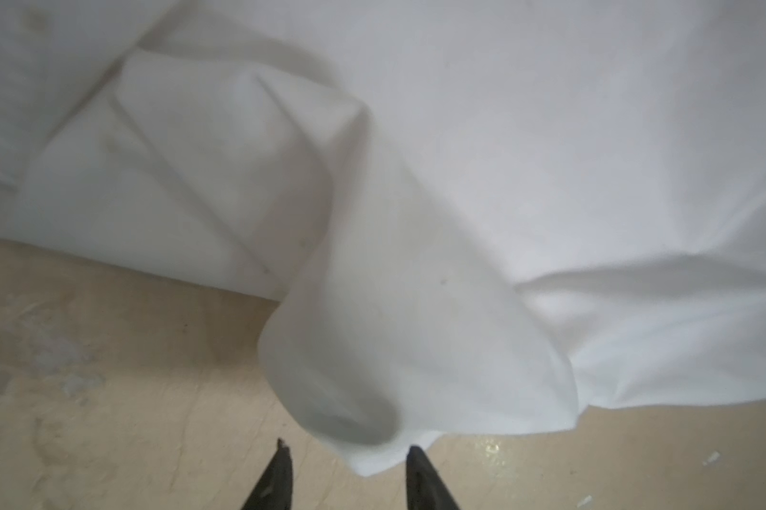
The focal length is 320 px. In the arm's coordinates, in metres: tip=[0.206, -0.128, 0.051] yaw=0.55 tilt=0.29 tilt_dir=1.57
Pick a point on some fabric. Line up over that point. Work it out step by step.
Fabric: pixel (515, 194)
Going straight down, the gripper lands at: (332, 389)
Gap right in the image ≈ 0.070 m
Gap up in the image ≈ 0.073 m
Image right, in the arm's axes = (cos(yaw), sin(yaw)) = (cos(0.55), sin(0.55)) = (0.853, 0.523)
Image up, in the arm's axes = (-sin(yaw), cos(yaw)) = (-0.523, 0.853)
Move = gap right × image right + gap up × image up = 0.070 × (0.853, 0.523) + 0.073 × (-0.523, 0.853) = (0.022, 0.099) m
Target = tip + move = (0.206, -0.128) + (0.022, 0.099) = (0.228, -0.029) m
Distance to move = √(0.022² + 0.099²) = 0.101 m
Lined up before moving (within 0.02 m)? 0.101 ≥ 0.02, so no
